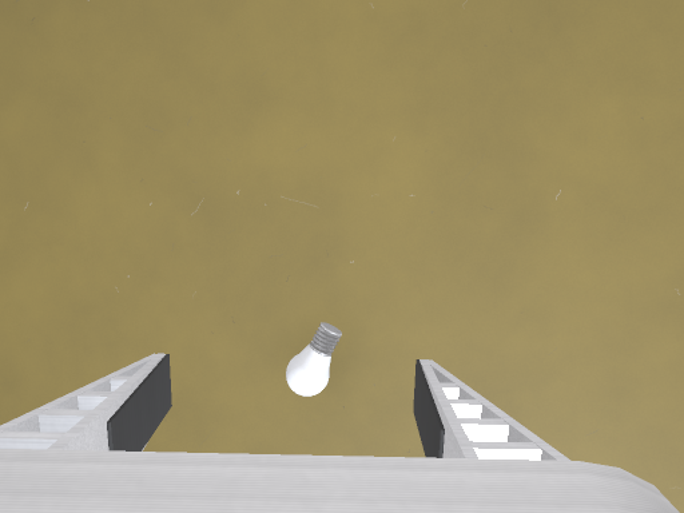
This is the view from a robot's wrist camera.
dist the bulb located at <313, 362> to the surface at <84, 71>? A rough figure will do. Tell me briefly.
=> Around 19 centimeters, point to point.
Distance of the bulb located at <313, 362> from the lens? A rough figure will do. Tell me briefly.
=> 23 centimeters or so.
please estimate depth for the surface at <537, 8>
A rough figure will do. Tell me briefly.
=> Close to 22 centimeters.
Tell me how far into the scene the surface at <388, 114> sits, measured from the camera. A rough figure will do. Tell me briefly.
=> Close to 24 centimeters.
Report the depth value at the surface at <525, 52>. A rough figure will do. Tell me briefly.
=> 23 centimeters from the camera.
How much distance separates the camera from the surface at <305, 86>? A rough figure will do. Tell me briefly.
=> About 24 centimeters from the camera.
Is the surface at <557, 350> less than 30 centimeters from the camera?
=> yep
